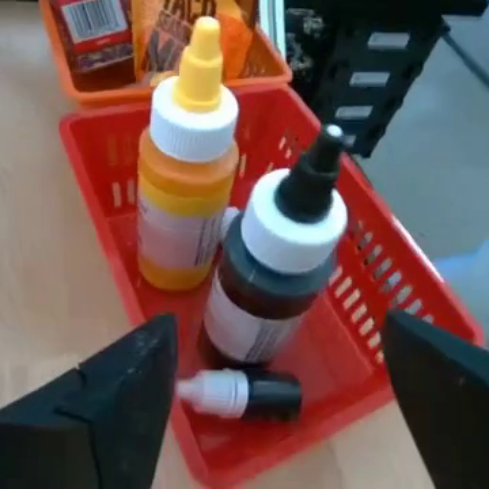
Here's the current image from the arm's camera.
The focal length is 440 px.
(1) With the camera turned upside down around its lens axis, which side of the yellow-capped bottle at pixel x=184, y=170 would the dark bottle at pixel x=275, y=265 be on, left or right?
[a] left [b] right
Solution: a
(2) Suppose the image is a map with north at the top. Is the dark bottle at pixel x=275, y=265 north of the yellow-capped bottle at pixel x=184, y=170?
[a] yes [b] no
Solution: b
